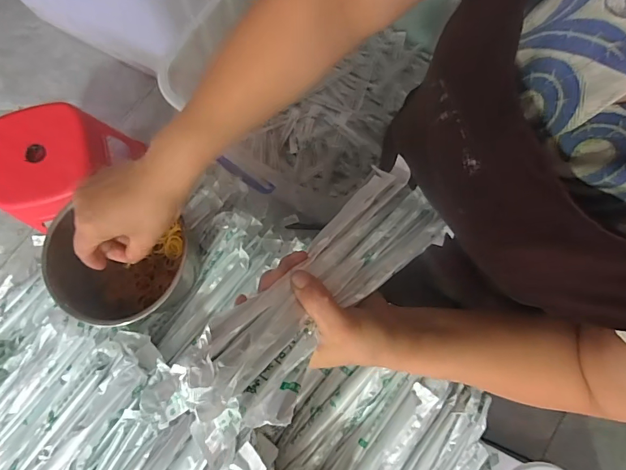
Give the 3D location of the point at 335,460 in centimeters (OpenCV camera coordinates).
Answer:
(2.3, 22.3, 40.0)

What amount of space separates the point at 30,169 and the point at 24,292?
624 mm

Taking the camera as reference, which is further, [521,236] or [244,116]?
[244,116]

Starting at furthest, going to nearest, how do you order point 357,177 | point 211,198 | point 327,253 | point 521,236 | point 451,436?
point 357,177, point 211,198, point 451,436, point 327,253, point 521,236

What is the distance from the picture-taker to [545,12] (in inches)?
7.40

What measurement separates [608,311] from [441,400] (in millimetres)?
225

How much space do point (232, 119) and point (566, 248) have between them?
0.764ft

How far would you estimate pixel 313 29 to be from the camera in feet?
0.940

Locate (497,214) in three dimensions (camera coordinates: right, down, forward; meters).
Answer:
(0.113, -0.012, 0.248)

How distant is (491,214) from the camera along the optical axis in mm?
252

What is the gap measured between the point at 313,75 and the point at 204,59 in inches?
28.72

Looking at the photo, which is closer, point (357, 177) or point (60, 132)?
point (60, 132)

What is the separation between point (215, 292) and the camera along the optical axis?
43.6 cm

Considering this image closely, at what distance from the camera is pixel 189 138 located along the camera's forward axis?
29.1cm

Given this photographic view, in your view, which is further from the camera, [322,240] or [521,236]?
[322,240]

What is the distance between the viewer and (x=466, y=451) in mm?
411

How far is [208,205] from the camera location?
466 mm

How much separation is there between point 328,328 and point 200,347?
8.3 cm

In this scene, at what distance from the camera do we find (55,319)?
1.271 ft

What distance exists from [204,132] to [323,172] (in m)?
0.836

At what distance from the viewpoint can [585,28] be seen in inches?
7.41

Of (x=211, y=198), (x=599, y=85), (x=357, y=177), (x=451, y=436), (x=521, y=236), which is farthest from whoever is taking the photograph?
(x=357, y=177)

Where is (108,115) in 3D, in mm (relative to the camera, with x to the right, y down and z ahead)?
(-656, -383, 1298)
